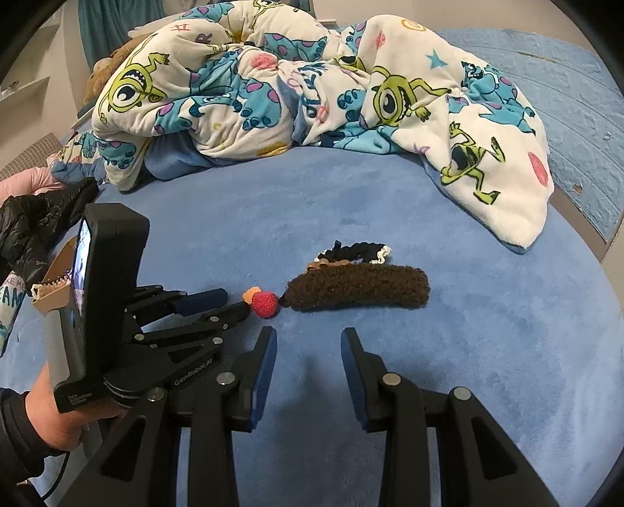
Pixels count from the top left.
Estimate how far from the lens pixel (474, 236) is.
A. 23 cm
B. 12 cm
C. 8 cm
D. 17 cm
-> A.
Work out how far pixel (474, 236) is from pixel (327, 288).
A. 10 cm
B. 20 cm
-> B.
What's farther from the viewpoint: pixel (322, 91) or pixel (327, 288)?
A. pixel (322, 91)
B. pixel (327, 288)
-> A.
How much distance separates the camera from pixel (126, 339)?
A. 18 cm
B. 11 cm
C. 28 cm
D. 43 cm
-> B.
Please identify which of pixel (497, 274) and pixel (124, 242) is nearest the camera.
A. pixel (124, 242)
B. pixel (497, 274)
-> A.
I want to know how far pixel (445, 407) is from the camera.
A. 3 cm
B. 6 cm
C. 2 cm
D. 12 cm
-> B.
